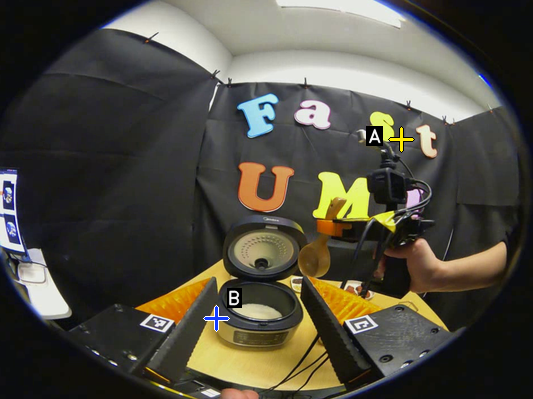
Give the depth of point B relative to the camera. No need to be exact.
Close to 0.31 m.

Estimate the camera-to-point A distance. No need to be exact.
It's roughly 0.86 m from the lens.

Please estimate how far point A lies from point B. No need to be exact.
Roughly 1.35 m in a straight line.

